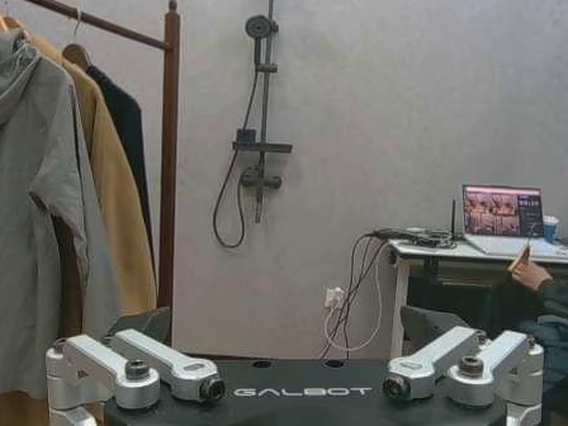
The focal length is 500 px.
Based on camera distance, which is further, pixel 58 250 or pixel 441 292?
pixel 441 292

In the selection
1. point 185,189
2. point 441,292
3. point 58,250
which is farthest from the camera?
point 185,189

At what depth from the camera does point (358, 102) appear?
235.4cm

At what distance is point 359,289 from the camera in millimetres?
2451

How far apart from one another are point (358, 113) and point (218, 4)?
0.830 meters

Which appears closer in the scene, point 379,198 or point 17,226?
point 17,226

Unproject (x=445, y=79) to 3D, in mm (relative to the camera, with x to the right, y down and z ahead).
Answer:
(751, -624, 2341)

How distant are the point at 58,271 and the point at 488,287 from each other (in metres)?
1.587

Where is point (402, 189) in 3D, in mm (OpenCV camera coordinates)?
(563, -113, 2404)

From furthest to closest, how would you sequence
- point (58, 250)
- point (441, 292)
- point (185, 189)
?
point (185, 189) > point (441, 292) > point (58, 250)

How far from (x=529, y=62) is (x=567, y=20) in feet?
0.813

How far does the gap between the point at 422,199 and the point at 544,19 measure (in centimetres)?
98.6

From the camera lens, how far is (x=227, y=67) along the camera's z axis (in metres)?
2.333

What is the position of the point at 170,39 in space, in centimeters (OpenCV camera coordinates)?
(-34.8, -53.2, 150.4)

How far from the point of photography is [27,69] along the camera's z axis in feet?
2.793

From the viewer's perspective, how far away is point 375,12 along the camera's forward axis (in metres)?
2.304

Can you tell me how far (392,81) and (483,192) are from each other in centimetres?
65.0

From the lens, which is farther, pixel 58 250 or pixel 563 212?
pixel 563 212

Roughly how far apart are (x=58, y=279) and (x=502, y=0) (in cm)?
227.5

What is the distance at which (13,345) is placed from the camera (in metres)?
0.909

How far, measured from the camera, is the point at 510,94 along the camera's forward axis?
2350 millimetres

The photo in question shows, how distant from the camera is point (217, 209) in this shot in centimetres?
241.5

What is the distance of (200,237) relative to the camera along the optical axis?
2.432m
